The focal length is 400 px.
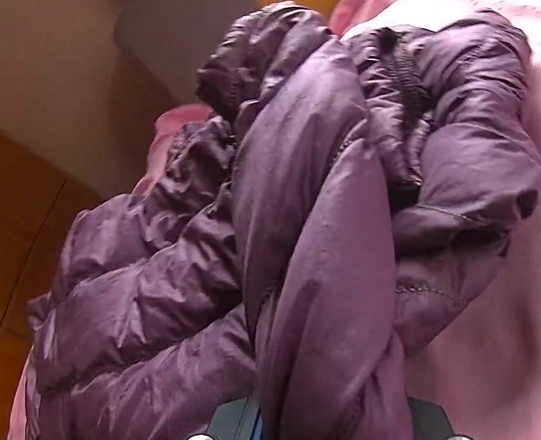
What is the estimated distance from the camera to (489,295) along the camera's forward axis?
0.142 m

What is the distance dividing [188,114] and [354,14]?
0.491 meters

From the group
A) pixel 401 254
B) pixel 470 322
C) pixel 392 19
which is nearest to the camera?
pixel 401 254

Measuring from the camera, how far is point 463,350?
13.8cm

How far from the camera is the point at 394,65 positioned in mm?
160

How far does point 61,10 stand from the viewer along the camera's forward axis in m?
1.148

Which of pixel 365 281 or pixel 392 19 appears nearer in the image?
pixel 365 281

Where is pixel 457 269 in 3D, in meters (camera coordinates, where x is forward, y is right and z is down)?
(0.114, 0.059, 0.015)

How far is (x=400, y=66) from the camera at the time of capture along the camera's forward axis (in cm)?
15.8

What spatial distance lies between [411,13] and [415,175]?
10.55 inches

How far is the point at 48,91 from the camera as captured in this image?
54.38 inches

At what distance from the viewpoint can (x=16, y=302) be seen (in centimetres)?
121.6

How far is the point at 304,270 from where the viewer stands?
0.087 metres

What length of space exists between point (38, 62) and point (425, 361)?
65.71 inches

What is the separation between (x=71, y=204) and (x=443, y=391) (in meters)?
1.735

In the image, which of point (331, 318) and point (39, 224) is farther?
point (39, 224)

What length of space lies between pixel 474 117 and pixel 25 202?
168.0cm

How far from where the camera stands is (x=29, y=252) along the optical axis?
134.1 centimetres

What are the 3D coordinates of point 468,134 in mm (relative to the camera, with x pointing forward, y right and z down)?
(123, 67, -32)

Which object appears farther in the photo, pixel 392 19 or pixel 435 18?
pixel 392 19

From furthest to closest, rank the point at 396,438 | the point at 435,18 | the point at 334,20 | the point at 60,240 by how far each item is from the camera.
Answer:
the point at 60,240
the point at 334,20
the point at 435,18
the point at 396,438

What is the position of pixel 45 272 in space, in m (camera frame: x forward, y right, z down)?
(1.359, -0.887, 0.171)
